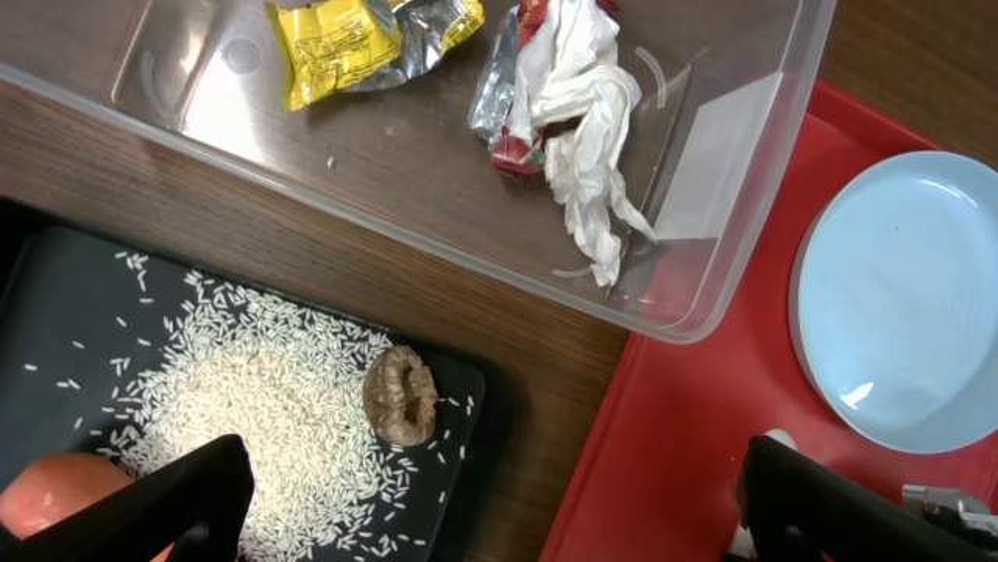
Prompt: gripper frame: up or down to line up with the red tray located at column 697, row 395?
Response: It's down in the gripper's frame.

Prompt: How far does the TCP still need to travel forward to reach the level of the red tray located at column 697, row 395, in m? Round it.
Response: About 0.18 m, forward only.

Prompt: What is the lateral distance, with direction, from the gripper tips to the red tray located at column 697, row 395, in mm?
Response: Just about 121 mm to the right.

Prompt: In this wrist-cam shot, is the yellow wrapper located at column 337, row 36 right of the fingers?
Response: No

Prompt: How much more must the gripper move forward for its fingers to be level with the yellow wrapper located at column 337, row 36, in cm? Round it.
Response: Close to 21 cm.

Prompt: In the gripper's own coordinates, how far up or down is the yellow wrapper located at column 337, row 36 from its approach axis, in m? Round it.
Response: Move the gripper 0.07 m up.

